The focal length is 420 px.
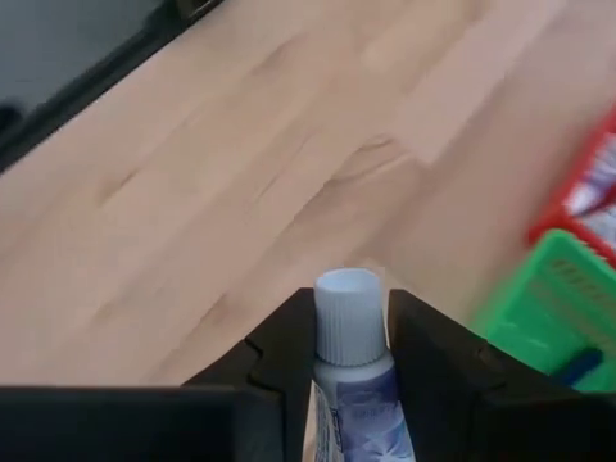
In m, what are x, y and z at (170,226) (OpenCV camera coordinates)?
(-0.083, -0.003, 0.253)

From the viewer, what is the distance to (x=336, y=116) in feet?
0.95

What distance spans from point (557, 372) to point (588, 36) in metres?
0.28

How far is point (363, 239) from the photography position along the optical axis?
0.869 ft

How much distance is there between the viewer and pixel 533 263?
0.695ft

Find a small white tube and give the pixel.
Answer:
(350,336)

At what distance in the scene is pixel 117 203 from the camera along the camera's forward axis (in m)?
0.25

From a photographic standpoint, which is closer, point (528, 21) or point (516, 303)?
point (516, 303)

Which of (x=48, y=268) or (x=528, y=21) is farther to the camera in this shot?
(x=528, y=21)

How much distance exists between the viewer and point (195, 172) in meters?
0.27

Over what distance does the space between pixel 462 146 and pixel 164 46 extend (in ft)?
0.72

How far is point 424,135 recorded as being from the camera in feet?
0.96

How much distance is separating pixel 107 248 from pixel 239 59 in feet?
0.51

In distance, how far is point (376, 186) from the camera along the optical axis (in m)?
0.28

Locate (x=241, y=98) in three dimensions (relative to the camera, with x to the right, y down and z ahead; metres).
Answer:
(-0.044, -0.090, 0.284)

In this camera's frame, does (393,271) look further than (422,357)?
Yes

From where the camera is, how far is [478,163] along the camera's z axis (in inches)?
11.43

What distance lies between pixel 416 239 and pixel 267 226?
9.6cm
